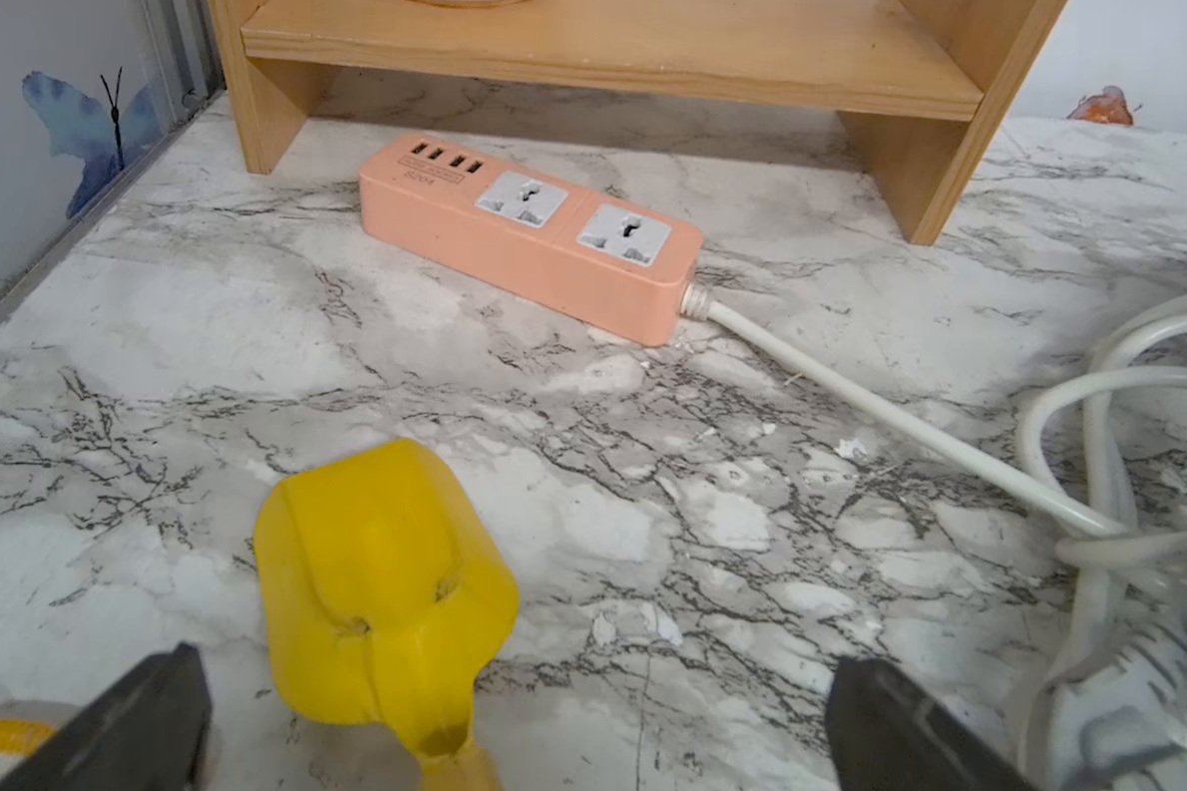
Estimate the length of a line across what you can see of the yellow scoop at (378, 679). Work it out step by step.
Real size ≈ 5.1 cm
Endpoints: (280, 694), (487, 663)
Apparent size = √((487 − 280)² + (694 − 663)²) = 209 px
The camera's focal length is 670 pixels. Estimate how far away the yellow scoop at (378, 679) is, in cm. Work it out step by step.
Depth = focal length × real size ÷ apparent size = 670 × 5.1 ÷ 209 = 16.3 cm
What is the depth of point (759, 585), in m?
0.21
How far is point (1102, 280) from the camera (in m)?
0.34
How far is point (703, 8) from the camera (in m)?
0.36
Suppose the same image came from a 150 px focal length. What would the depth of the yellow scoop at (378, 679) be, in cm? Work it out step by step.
Depth = focal length × real size ÷ apparent size = 150 × 5.1 ÷ 209 = 3.7 cm
